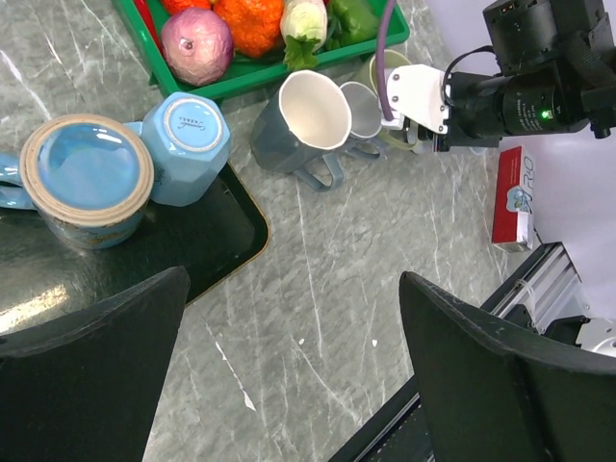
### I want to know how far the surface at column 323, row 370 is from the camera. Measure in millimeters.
450 mm

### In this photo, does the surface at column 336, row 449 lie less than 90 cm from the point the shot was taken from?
yes

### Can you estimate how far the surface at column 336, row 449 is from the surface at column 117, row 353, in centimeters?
41.8 cm

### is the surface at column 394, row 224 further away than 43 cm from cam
yes

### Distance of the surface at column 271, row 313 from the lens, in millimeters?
432 mm

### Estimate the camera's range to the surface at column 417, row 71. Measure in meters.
0.368 m

